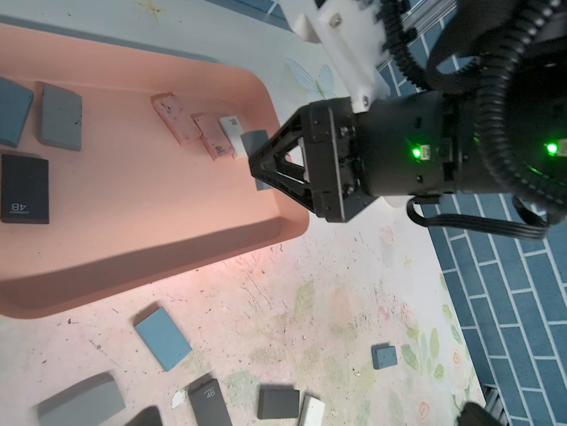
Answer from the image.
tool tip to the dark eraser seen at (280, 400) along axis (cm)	14.1
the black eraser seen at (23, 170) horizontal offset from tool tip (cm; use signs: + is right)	-20.6
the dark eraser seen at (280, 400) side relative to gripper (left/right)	left
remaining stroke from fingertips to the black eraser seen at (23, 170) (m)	0.151
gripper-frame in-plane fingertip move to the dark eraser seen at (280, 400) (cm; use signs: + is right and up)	(-3.0, -18.7)
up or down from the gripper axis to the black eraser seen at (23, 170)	up
